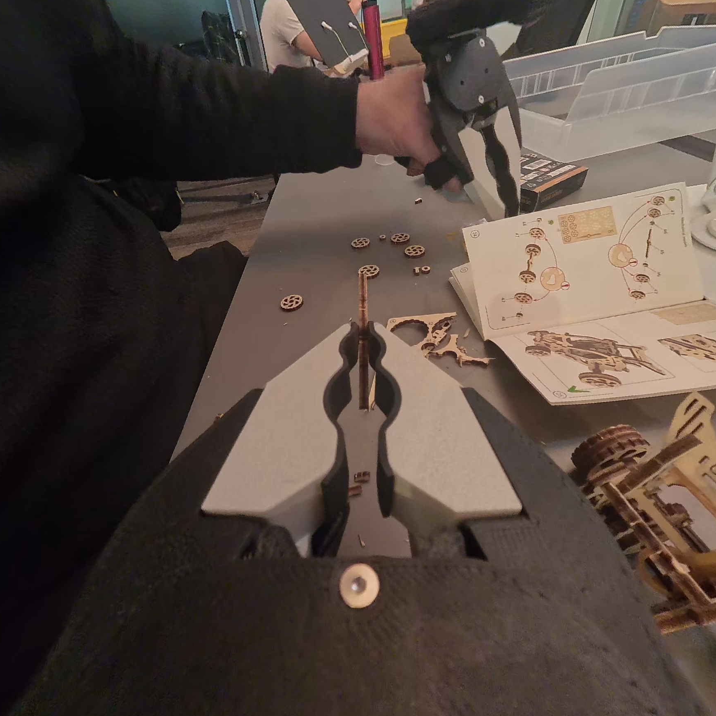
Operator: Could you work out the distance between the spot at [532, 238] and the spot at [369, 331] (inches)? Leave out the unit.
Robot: 7.6
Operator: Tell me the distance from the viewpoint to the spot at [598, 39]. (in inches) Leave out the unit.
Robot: 145.8
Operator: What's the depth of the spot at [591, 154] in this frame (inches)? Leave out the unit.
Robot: 18.0
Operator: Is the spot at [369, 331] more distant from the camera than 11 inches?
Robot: no
